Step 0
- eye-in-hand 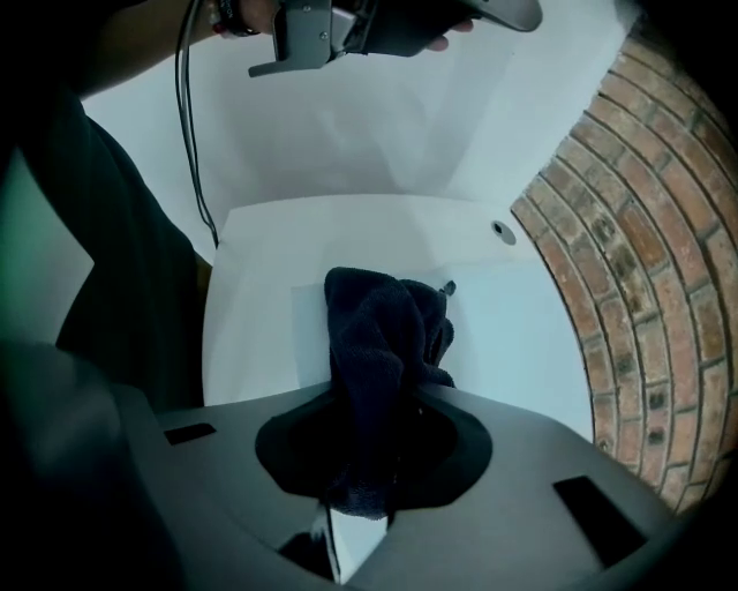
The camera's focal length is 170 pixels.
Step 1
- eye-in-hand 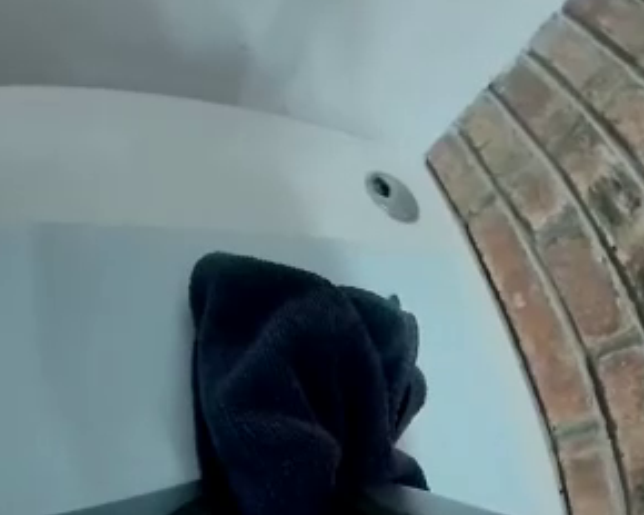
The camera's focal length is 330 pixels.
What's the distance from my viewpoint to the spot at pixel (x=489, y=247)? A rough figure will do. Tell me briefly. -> Close to 36 centimeters.
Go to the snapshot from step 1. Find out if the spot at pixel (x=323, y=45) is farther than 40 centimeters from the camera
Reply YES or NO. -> NO
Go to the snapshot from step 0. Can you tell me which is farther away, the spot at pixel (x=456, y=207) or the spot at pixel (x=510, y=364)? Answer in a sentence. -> That's the spot at pixel (x=456, y=207).
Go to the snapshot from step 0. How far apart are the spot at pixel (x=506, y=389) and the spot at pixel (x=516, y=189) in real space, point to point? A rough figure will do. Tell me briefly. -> Somewhere around 42 centimeters.
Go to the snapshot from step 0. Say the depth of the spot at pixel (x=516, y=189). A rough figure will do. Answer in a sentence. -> I'd estimate 30 centimeters.
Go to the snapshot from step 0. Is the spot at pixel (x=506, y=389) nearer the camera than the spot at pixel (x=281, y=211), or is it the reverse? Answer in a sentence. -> The spot at pixel (x=506, y=389) is nearer.
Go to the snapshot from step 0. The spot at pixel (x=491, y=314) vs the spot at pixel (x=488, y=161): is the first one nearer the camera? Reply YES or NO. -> YES
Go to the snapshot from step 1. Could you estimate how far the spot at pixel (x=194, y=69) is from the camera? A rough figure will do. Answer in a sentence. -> It's roughly 27 centimeters from the lens.
